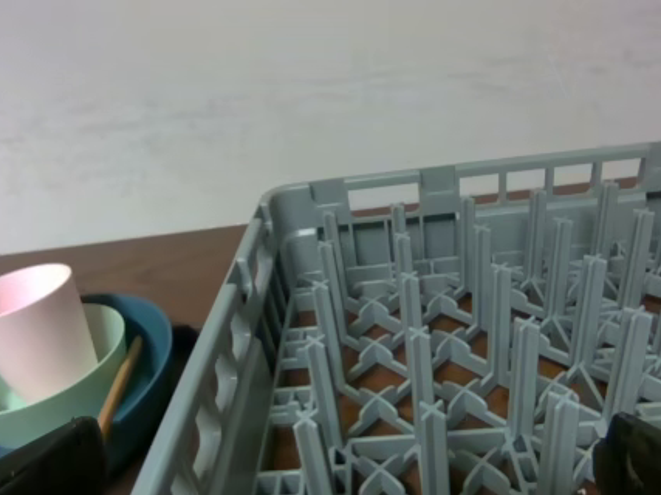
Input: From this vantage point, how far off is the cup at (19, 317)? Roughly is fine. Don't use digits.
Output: Three hundred twelve millimetres.
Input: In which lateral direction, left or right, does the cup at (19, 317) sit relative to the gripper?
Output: Left.
